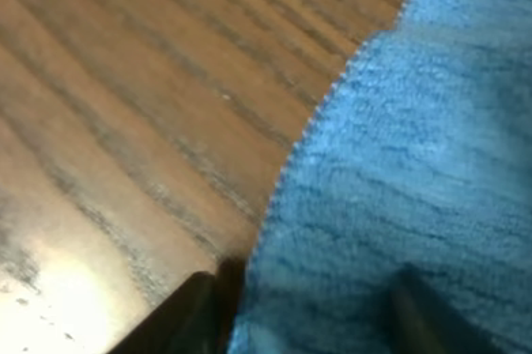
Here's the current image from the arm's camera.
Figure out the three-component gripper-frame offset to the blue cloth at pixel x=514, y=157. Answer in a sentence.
Relative to the jaws and in their own frame, the blue cloth is 5.1 cm to the right, 2.5 cm up and 2.2 cm forward.

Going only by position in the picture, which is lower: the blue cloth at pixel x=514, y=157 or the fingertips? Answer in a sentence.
The fingertips are lower in the picture.

